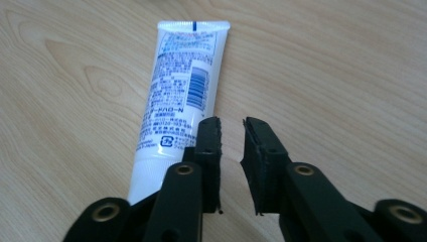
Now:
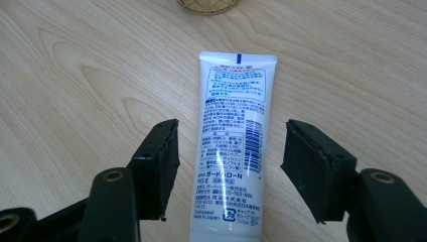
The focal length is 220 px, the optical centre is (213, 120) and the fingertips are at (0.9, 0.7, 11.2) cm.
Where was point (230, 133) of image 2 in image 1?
[176, 77]
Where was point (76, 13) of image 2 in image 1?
out of view
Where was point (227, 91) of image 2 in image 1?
[177, 47]
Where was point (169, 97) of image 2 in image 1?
[128, 63]
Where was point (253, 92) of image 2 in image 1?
[202, 47]
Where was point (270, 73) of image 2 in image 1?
[222, 34]
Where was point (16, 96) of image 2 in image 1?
out of view
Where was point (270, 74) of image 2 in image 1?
[222, 35]
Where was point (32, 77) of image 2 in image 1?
out of view
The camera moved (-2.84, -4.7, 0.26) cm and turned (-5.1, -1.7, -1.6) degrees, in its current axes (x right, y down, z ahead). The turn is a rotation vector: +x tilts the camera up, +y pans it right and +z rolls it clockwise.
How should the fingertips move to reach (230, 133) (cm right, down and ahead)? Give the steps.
Match in image 1: (176, 77)
Lens distortion: small
Without the rotation = (176, 77) rotated by (5.1, 1.7, 1.6) degrees = (183, 56)
Parallax in y = 56 - 133 = -77 px
Pixels from centre = 56 - 120 = -64 px
Depth = (focal length × move down - pixels from centre × move ahead) / parallax = (220 × (-4.7) - (-64) × 0.26) / (-77) = (-1034 - (-16.64)) / (-77) = -1017.36 / (-77) = 13.2 cm
Right of the camera = (x - centre x) × depth / focal length = (230 - 213) × 13.2 / 220 = 1.0 cm
Down from the camera = (y - centre y) × depth / focal length = (133 - 120) × 13.2 / 220 = 0.8 cm
Offset = (right, down, depth) - fingertips = (1.0, 0.8, 13.2) - (0.9, 0.7, 11.2) = (0.1, 0.1, 2.0) cm
Between the fingers? no
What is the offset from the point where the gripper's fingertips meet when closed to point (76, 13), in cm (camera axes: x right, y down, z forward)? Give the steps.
Match in image 1: out of view, so can't triangulate
Estimated depth ≈ 21.7 cm
Right of the camera ≈ -13.7 cm
Down from the camera ≈ -10.7 cm
Offset = (right, down, depth) - fingertips = (-13.7, -10.7, 21.7) - (0.9, 0.7, 11.2) = (-14.6, -11.4, 10.5) cm
Between the fingers? no
